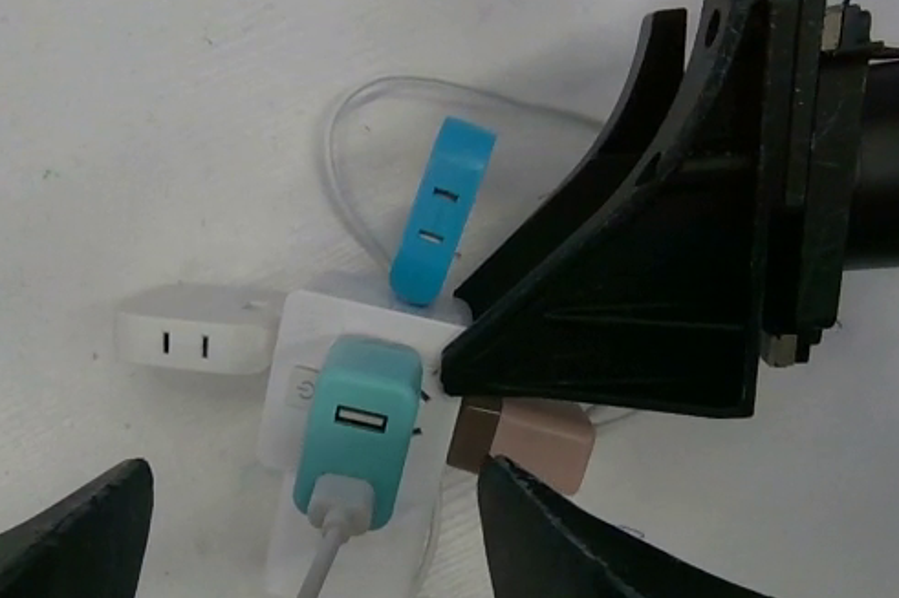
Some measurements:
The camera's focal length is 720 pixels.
Scanning the image left to right, which of the white plug at (193, 330) or the blue adapter would the arm reach last?
Answer: the blue adapter
If the white plug at (193, 330) is nudged a bit to the left in the camera view, does the horizontal gap between it and the blue adapter shrink?
Answer: no
If the robot grabbed the teal plug at (359, 428) when it meant to grab the brown plug at (526, 445), did it err to the left or right?
Answer: left
Would 'it's to the left of the teal plug at (359, 428)' be a correct hint for locating the brown plug at (526, 445) in this photo?
Answer: no
